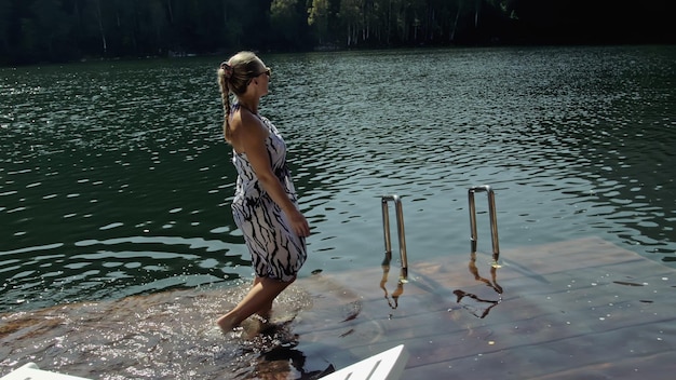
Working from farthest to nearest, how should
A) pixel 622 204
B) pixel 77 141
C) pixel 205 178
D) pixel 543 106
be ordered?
pixel 543 106 → pixel 77 141 → pixel 205 178 → pixel 622 204

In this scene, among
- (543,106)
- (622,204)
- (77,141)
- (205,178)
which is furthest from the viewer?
(543,106)

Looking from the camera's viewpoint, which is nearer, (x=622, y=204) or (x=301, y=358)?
(x=301, y=358)

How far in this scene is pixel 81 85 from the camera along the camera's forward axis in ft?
174

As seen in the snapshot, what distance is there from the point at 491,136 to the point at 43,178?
13.0 metres

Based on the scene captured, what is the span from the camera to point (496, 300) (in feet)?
22.7

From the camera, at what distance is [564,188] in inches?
551

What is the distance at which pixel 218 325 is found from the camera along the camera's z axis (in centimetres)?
618

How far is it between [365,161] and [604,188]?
6439mm

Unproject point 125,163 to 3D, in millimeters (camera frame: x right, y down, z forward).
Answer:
(-6056, -755, 19828)

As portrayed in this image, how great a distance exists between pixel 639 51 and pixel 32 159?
60.4 meters

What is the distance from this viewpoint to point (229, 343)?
6.07 meters

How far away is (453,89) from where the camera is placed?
38.4m

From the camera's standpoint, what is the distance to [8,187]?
669 inches

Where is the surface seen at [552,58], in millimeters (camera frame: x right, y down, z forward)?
(19243, -11779, 62375)

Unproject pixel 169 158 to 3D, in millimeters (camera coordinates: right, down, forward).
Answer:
(-4990, -941, 20516)

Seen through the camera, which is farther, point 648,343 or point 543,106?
point 543,106

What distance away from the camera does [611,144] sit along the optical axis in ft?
63.2

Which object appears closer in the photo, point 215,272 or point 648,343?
point 648,343

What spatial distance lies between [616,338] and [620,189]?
8448 mm

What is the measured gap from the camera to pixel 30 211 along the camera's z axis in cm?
1459

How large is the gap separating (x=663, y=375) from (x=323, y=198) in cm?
956

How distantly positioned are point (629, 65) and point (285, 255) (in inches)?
1951
